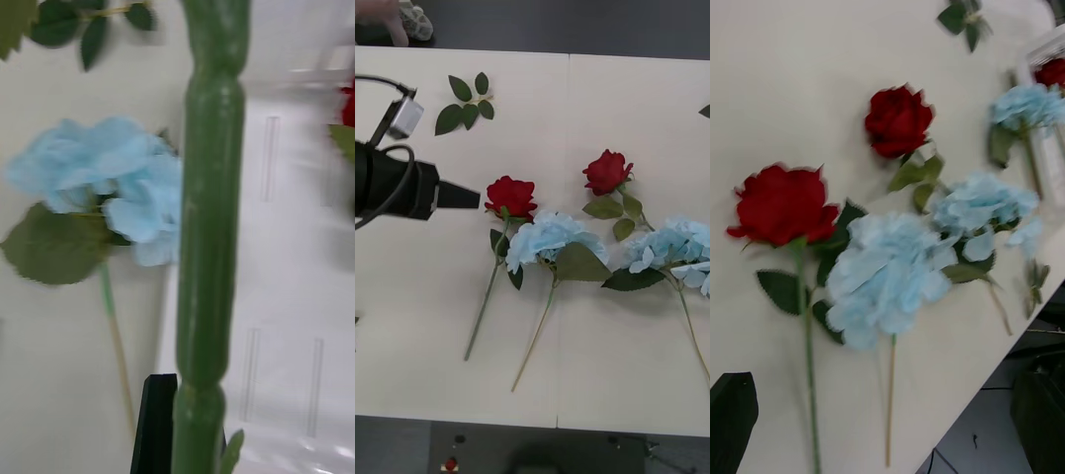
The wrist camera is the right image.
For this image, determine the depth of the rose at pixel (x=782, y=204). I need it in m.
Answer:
0.222 m
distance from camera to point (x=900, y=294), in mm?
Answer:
243 mm
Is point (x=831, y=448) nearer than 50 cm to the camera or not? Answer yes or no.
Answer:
yes
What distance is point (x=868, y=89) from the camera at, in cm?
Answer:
36.2 cm
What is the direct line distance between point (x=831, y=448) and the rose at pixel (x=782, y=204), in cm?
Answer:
25.3 cm
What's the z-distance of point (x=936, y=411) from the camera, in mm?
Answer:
397 mm
